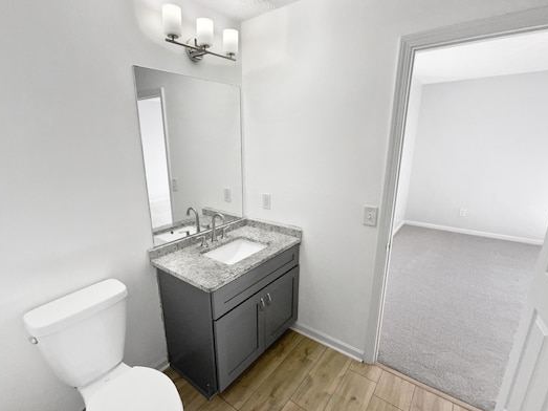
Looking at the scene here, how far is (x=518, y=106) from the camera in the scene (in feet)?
13.4

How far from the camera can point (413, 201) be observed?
16.7 ft

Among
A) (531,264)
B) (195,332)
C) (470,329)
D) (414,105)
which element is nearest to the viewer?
(195,332)

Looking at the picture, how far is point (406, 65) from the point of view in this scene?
1.51 m

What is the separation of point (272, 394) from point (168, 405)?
0.79 m

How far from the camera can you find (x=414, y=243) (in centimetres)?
422

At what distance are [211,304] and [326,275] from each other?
0.93 m

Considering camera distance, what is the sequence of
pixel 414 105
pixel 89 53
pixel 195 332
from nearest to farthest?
pixel 89 53 < pixel 195 332 < pixel 414 105

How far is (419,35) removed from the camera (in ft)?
4.75

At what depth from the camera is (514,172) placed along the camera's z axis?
4241 mm

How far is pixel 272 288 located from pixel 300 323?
60 centimetres

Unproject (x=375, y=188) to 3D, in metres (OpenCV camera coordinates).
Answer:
(0.60, -0.10, 1.70)

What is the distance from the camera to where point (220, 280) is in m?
1.42

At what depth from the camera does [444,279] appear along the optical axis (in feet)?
10.3

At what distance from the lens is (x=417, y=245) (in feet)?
13.6

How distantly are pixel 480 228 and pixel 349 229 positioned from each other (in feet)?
12.8

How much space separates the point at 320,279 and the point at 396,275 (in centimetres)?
159

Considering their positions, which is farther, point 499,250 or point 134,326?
point 499,250

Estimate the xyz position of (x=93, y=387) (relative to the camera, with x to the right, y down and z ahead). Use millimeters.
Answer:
(-859, 867, 1234)

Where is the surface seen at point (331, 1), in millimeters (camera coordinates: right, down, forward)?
(322, -1154, 1661)

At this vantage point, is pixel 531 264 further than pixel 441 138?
No

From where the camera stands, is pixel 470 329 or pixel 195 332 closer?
pixel 195 332

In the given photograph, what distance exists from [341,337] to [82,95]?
2170 millimetres
